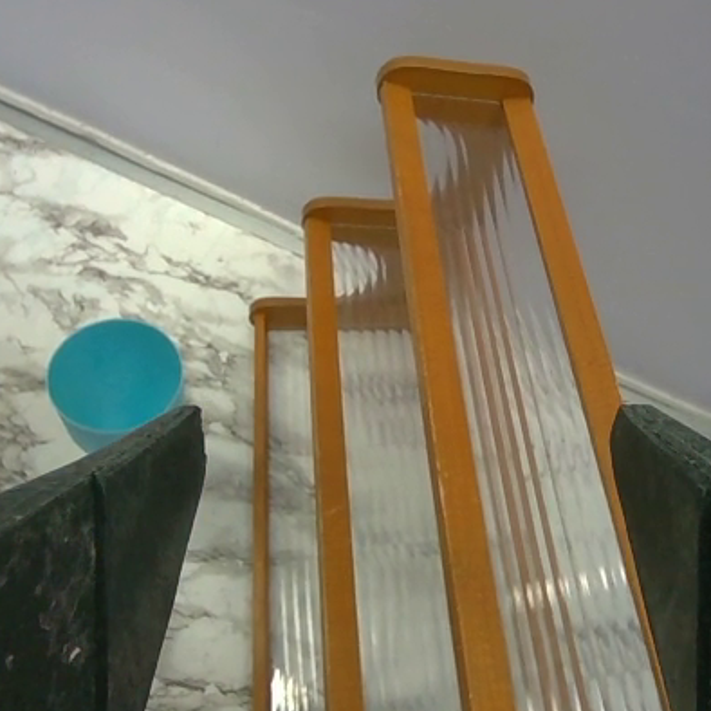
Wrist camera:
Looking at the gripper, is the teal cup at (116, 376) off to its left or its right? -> Left
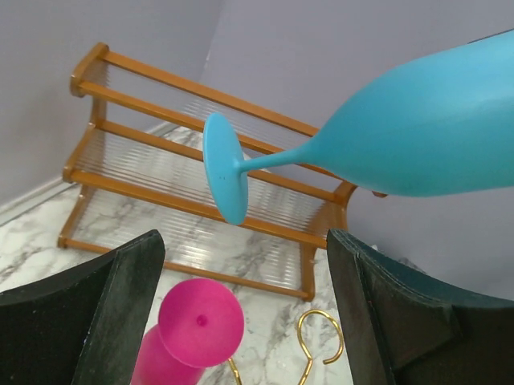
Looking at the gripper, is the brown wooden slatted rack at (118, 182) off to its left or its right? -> Left
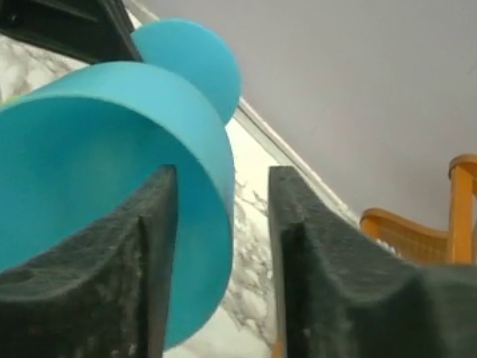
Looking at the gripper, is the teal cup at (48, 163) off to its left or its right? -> Left
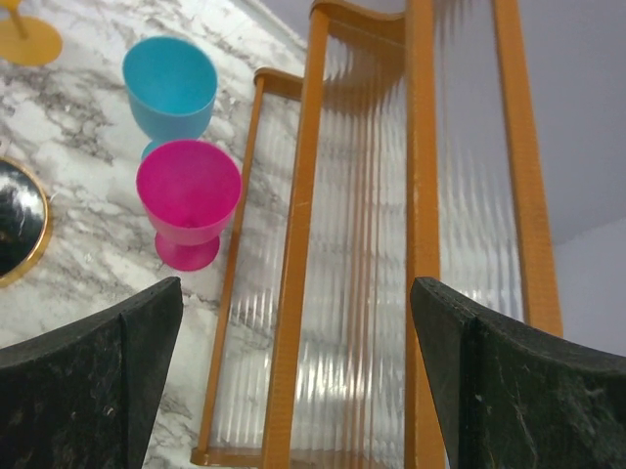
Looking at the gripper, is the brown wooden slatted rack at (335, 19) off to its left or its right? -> Right
